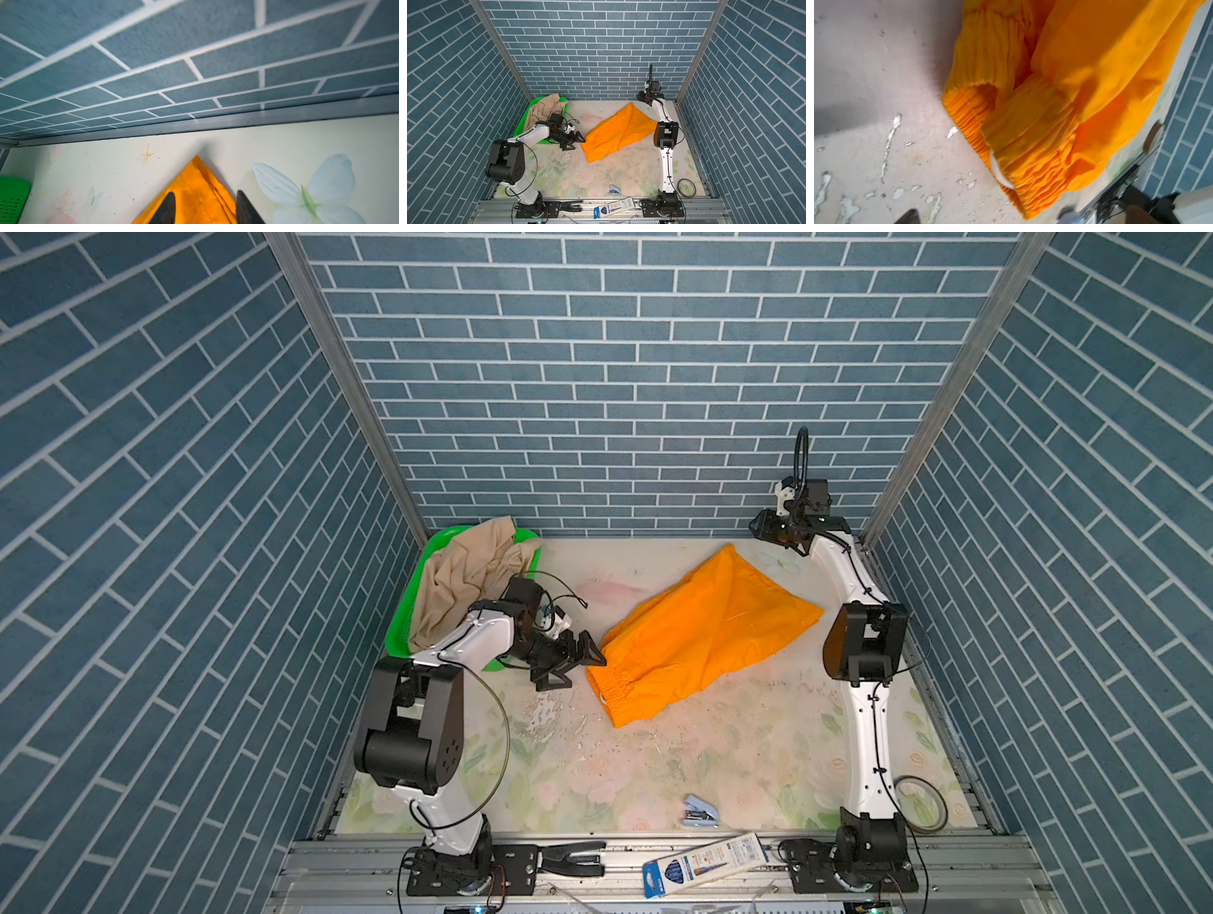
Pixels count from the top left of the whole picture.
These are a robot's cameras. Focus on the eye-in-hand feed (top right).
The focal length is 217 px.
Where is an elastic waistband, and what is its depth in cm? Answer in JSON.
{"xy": [1022, 149], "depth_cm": 10.3}
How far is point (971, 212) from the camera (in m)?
0.195
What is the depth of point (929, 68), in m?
0.121
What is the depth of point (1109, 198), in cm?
49.1
